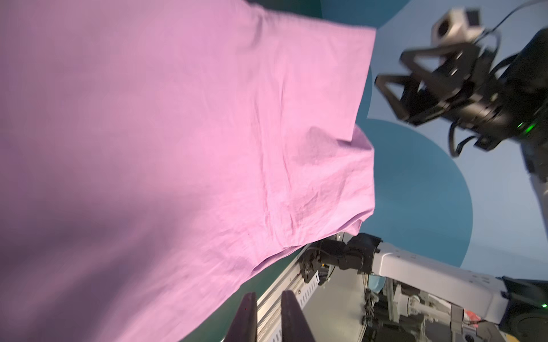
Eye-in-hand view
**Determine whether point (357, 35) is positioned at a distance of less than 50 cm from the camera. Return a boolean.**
True

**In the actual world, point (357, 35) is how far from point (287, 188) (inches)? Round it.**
8 in

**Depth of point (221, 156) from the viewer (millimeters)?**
153 mm

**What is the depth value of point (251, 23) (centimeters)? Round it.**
15 cm

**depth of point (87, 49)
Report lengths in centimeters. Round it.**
10 cm

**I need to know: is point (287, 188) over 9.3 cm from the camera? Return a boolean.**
True

